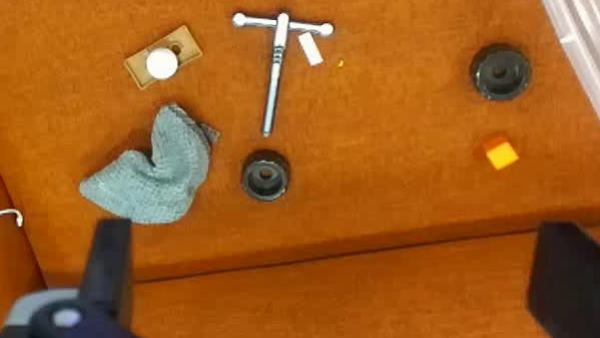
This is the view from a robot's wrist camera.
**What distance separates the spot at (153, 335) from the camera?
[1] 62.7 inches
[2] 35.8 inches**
2

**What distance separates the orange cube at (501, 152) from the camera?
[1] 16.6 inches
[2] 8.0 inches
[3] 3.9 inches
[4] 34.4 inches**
4

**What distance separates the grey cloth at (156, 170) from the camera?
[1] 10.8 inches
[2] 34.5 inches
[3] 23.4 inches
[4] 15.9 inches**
2

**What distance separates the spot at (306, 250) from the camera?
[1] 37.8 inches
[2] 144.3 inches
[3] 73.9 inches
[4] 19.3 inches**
1

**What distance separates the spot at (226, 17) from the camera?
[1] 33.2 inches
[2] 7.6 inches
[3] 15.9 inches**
1

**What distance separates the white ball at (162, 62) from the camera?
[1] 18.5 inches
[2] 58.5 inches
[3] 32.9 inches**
3

